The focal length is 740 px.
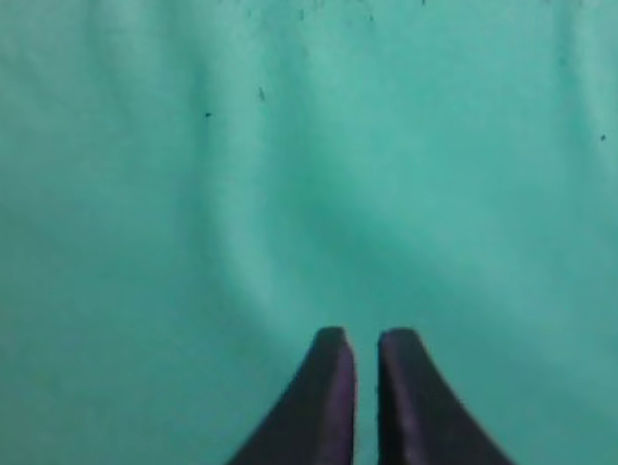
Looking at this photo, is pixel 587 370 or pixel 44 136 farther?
pixel 44 136

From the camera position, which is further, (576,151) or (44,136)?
(44,136)

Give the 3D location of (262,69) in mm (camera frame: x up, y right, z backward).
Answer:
(59, -17, -265)

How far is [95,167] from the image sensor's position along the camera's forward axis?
27.3 cm

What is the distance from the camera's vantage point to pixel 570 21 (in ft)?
0.817

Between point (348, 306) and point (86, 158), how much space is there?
0.357 ft

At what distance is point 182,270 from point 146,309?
0.060ft

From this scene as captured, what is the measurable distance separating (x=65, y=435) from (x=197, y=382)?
0.049 m

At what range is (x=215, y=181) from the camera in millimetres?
266

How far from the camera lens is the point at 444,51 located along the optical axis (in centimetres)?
25.6

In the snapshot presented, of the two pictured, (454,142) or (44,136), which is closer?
(454,142)

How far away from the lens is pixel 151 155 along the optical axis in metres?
0.270

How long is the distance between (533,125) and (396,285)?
0.073m

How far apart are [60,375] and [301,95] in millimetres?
129

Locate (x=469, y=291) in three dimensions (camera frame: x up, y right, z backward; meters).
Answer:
(-0.020, 0.055, -0.250)

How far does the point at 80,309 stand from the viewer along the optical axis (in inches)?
10.70

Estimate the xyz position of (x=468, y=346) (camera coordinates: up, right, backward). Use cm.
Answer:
(-3.8, 5.4, -25.0)

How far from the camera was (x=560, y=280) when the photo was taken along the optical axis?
9.68 inches

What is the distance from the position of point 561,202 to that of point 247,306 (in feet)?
0.374

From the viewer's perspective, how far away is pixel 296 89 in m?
0.263

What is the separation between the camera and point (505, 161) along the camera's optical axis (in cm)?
25.0
